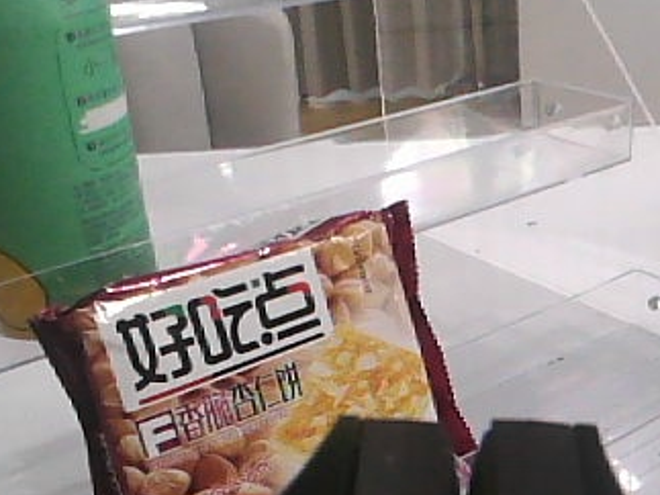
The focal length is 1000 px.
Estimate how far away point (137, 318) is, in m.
0.344
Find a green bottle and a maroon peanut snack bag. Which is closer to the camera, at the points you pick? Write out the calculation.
Green bottle: pixel (17, 66), depth ~ 33.5 cm
Maroon peanut snack bag: pixel (252, 393), depth ~ 37.0 cm
Comparison: 33.5 < 37.0
Answer: green bottle
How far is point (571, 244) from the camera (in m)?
0.663
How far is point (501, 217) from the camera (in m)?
0.713
